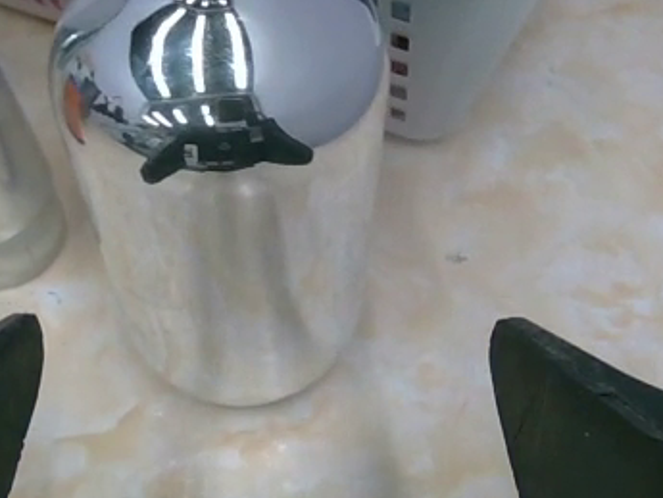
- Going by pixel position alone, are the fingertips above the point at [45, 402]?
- Yes.
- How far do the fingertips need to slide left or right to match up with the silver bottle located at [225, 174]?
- 0.8 cm left, more or less.
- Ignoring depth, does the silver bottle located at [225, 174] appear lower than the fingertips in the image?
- No.
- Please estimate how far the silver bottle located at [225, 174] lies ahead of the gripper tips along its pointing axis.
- 2.4 cm in the pointing direction.
